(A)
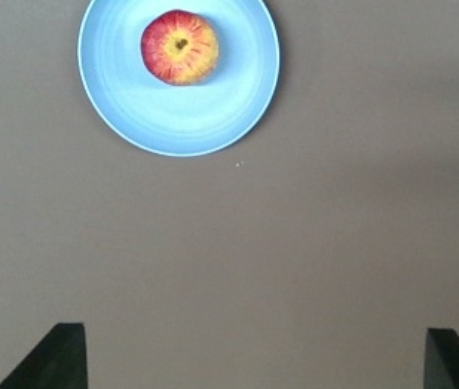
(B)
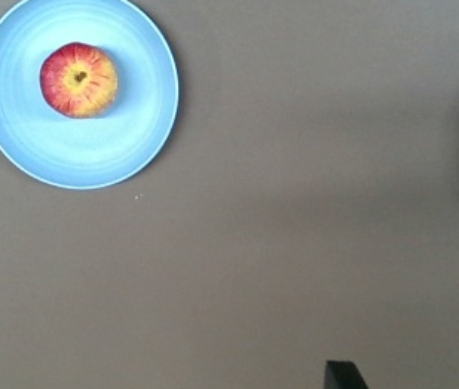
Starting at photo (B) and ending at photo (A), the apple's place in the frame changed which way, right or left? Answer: right
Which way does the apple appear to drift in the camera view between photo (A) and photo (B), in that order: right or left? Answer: left
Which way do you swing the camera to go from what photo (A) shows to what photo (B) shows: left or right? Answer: right
